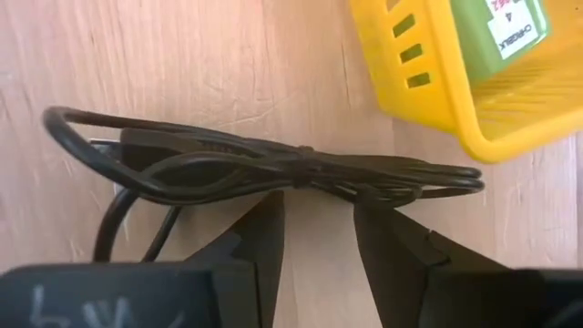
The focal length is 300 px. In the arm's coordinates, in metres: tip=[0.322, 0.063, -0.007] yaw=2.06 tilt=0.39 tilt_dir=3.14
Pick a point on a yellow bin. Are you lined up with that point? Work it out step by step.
Yellow bin: at (519, 112)
Going straight down, the gripper lands at: (316, 213)
Gap right in the picture ≈ 0.046 m
Gap up in the picture ≈ 0.033 m
Picture right, in the arm's axes = (cos(yaw), sin(yaw)) = (cos(2.06), sin(2.06)) = (-0.470, 0.883)
Picture up, in the arm's axes = (-sin(yaw), cos(yaw)) = (-0.883, -0.470)
Move = gap right × picture right + gap up × picture up = 0.046 × (-0.470, 0.883) + 0.033 × (-0.883, -0.470) = (-0.051, 0.025) m
New position = tip + move = (0.322, 0.063) + (-0.051, 0.025) = (0.271, 0.088) m
Distance to move = √((-0.051)² + 0.025²) = 0.057 m
Lined up (within 0.02 m)? 0.057 ≥ 0.02, so no
